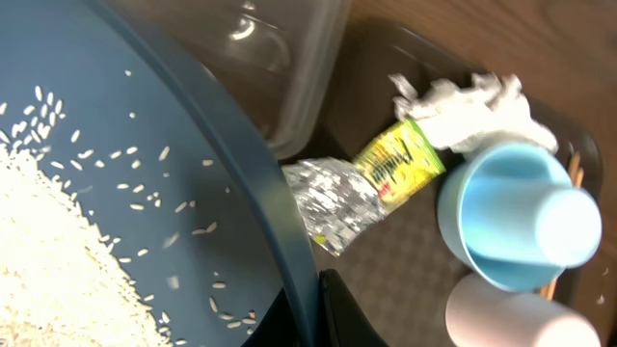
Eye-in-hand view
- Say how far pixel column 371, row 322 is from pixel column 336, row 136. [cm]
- I get 16.3 cm.
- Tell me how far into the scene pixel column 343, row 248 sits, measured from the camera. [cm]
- Pixel column 343, row 248 sits about 26.3 cm away.
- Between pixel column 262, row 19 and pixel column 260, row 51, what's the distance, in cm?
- Estimated: 2.8 cm.
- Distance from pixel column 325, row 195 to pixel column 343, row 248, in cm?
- It comes to 4.8 cm.
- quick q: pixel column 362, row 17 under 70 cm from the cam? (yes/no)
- Yes.
